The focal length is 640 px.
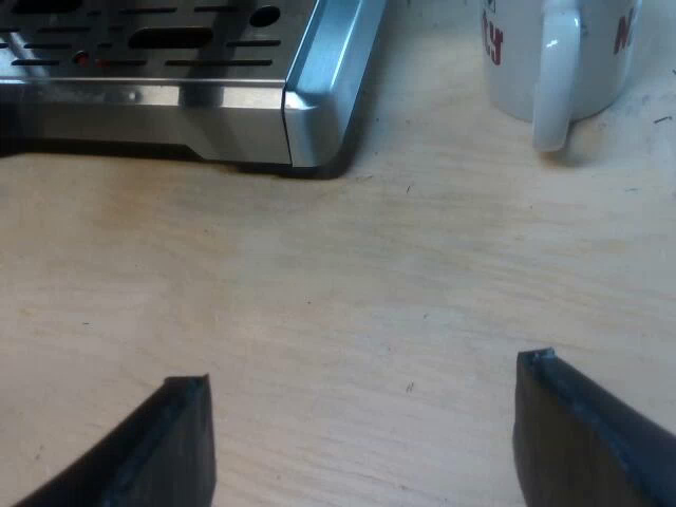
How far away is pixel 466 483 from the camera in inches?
10.63

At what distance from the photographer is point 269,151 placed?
0.362m

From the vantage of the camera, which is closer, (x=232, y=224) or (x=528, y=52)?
(x=528, y=52)

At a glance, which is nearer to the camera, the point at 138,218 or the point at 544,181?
the point at 544,181

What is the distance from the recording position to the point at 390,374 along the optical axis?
303 mm

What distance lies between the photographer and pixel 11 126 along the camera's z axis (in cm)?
40.8

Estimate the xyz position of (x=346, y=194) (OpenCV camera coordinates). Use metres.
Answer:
(0.000, -0.040, 0.367)

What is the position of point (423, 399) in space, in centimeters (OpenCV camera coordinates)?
(3.4, 6.1, 29.3)

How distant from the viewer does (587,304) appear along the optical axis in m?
0.303

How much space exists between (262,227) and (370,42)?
0.433ft

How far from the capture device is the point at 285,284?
34.2 centimetres

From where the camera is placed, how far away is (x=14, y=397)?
33.7cm

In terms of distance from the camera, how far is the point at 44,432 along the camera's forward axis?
0.323 metres

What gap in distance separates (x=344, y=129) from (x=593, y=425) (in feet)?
0.972

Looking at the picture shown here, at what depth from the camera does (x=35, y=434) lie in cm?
32.3

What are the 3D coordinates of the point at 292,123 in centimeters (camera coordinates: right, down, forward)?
(-2.9, -7.6, 34.2)

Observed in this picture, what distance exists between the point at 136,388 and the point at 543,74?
0.248 metres

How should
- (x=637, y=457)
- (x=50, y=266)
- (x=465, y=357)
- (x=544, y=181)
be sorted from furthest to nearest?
(x=50, y=266), (x=544, y=181), (x=465, y=357), (x=637, y=457)

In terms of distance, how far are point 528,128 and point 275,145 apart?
144 millimetres

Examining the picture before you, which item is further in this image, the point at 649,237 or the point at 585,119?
the point at 585,119

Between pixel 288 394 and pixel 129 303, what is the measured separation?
111 mm

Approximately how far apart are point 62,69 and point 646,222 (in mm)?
338

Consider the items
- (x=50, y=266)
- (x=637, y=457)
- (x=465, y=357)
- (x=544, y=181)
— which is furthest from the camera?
(x=50, y=266)
